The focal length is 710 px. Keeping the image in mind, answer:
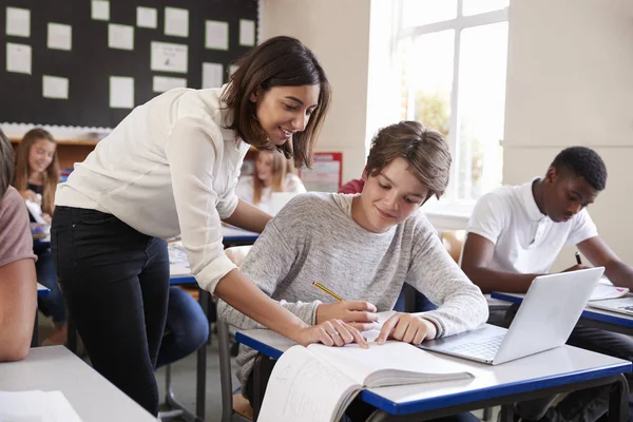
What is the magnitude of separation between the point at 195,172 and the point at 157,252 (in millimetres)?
434

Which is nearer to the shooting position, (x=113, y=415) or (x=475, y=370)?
(x=113, y=415)

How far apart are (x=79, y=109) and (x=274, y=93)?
4.03m

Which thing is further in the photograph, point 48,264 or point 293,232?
point 48,264

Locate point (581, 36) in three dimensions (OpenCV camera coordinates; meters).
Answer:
(1.35, -0.89, 3.58)

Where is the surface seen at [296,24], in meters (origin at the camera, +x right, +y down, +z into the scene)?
(-0.15, -1.46, 5.52)

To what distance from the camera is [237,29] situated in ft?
18.8

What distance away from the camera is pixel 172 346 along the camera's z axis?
2557 mm

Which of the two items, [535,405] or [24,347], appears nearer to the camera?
[24,347]

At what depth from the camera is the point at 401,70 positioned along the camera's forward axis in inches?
203

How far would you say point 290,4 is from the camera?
18.3 feet

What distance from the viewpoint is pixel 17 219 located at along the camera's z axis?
1.26 m

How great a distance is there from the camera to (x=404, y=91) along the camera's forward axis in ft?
16.9

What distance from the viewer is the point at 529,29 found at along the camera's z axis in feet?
12.7

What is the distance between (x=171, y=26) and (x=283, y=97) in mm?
4315

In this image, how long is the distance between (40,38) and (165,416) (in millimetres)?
3259

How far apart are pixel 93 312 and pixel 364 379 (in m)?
0.71

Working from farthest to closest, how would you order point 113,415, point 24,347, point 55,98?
point 55,98 > point 24,347 > point 113,415

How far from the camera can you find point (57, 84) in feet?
16.6

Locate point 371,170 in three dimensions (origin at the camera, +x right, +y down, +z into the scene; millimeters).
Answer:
(138, -101, 1757)

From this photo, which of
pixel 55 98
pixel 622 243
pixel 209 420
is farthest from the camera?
pixel 55 98

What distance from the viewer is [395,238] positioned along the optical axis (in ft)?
6.10

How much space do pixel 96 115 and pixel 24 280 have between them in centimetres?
419
